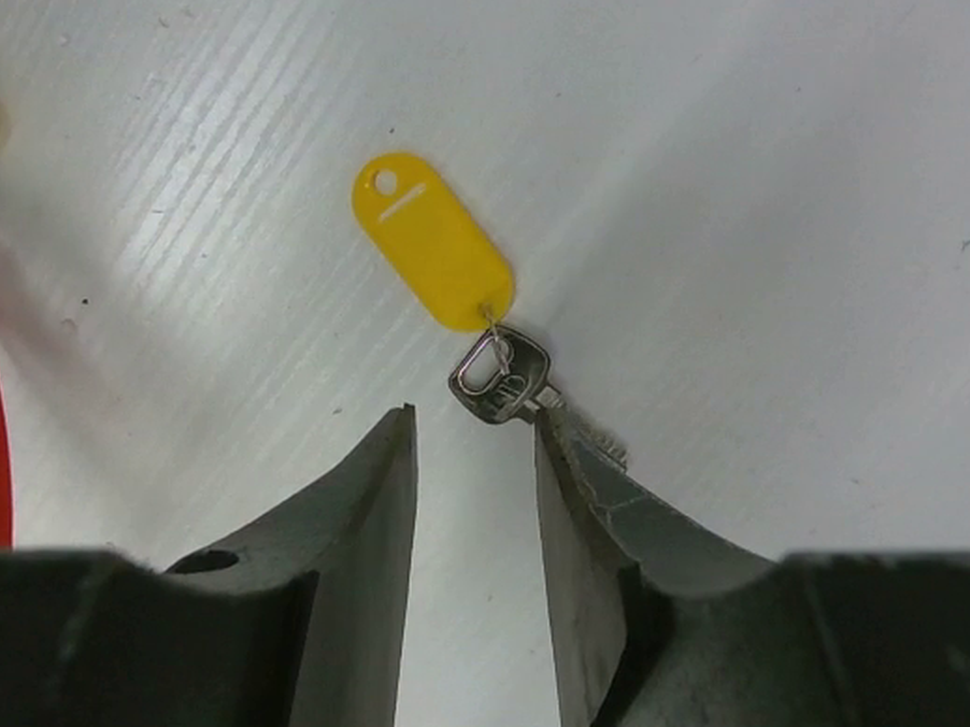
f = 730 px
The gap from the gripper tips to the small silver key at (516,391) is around thirty-six millimetres.
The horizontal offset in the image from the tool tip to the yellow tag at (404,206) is seventeen millimetres left.
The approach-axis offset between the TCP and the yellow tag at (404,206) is fifty-four millimetres.
